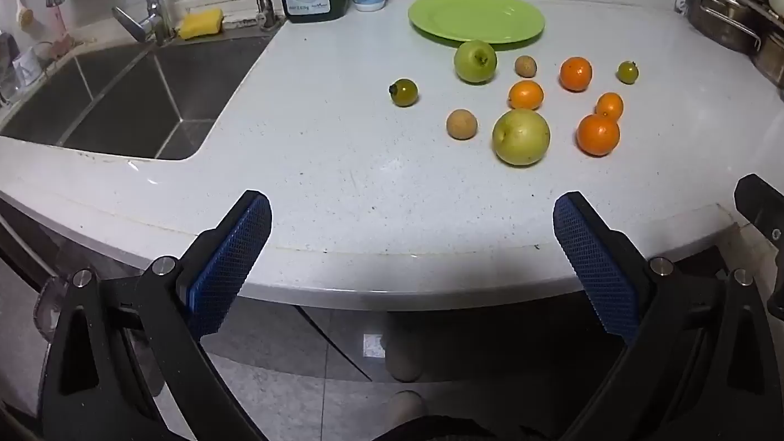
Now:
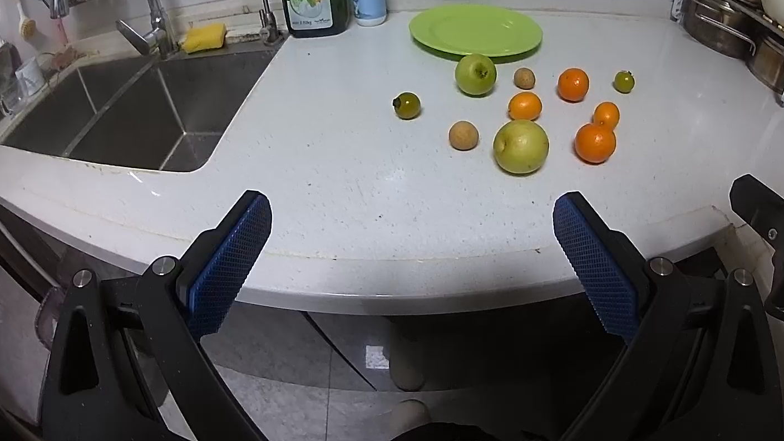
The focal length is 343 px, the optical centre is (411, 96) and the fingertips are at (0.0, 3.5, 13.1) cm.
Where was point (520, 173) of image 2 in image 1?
[520, 165]
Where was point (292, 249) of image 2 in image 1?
[282, 241]
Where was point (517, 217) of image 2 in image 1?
[516, 212]
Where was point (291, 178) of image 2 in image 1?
[284, 167]
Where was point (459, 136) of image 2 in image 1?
[458, 125]
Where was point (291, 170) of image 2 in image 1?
[284, 159]
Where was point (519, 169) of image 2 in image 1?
[519, 160]
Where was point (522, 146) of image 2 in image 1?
[522, 136]
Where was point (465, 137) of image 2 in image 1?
[464, 127]
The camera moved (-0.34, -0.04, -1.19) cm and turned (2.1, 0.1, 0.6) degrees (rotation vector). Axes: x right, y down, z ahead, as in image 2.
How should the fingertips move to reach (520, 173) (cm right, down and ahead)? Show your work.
Same point in image 1: (520, 165)
Lens distortion: small
Corrected for the turn = (520, 165) rotated by (-2.1, -0.1, -0.6) degrees = (521, 177)
Shift in y = 177 - 173 = 4 px, too small to triangulate
Depth by eye ≈ 28.9 cm
Right of the camera ≈ 9.7 cm
Down from the camera ≈ 6.9 cm
From the fingertips = (right, down, depth) - fingertips = (9.7, 6.9, 28.9) - (0.0, 3.5, 13.1) = (9.7, 3.4, 15.8) cm
Would closing now pinch that exact spot? no
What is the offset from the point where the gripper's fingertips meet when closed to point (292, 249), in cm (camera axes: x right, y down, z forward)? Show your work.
Same point in image 1: (282, 241)
Lens distortion: large, but it mostly cancels out here
Corrected for the turn = (282, 241) rotated by (-2.1, -0.1, -0.6) degrees = (281, 258)
Shift in x = 281 - 292 = -11 px
Pixels from centre = 281 - 411 = -130 px
Depth = (focal length · move right - pixels from centre · move ahead) / shift = (343 · (-0.34) - (-130) · (-1.19)) / (-11) = (-116.62 - 154.7) / (-11) = -271.32 / (-11) = 24.7 cm
Right of the camera ≈ -9.7 cm
Down from the camera ≈ 12.5 cm
From the fingertips = (right, down, depth) - fingertips = (-9.7, 12.5, 24.7) - (0.0, 3.5, 13.1) = (-9.7, 9.0, 11.6) cm
Would closing now pinch that exact spot? no
